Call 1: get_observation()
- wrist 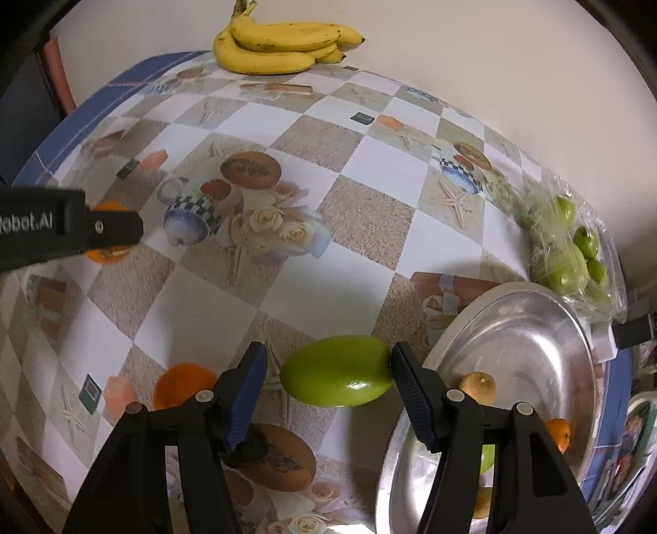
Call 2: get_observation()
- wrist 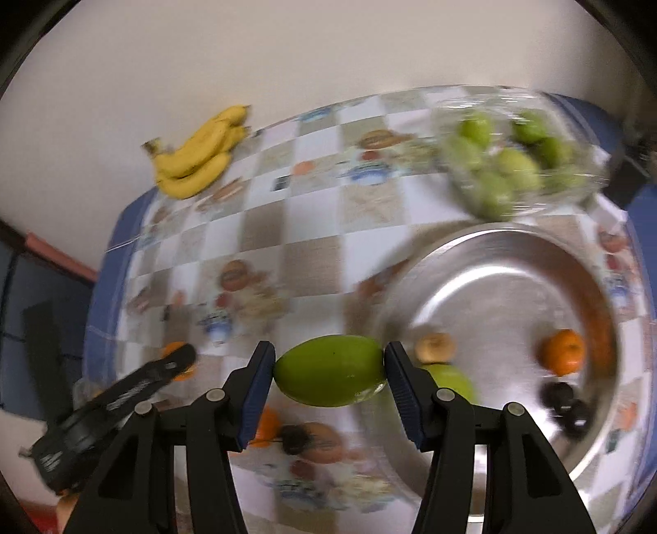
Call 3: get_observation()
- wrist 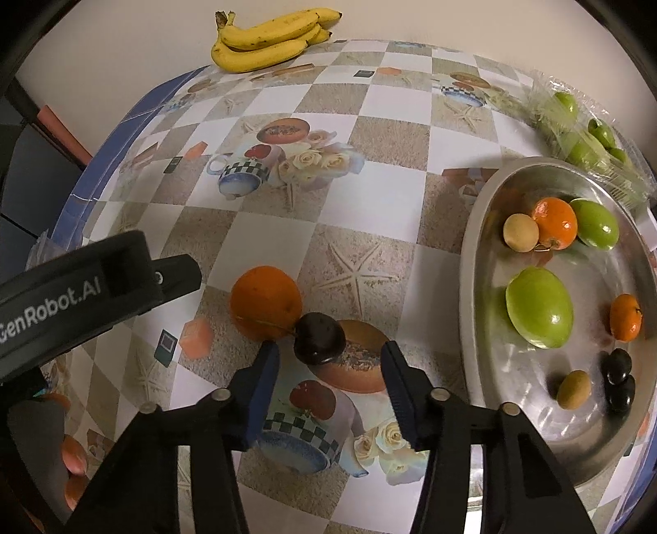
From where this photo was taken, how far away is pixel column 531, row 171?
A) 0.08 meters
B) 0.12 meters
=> B
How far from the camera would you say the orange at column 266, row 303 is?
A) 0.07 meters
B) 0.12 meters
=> B
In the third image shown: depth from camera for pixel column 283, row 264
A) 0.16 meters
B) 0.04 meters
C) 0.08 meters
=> A
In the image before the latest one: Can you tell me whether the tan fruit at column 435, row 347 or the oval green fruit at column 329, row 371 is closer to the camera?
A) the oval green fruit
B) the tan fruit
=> A
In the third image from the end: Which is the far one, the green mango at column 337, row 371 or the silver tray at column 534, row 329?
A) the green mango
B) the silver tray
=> B
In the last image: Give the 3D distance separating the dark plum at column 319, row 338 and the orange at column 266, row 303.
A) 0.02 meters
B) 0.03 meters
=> B
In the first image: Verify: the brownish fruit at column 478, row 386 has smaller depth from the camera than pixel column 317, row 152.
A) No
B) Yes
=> B
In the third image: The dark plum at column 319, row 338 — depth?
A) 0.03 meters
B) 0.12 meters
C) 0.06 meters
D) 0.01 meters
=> B
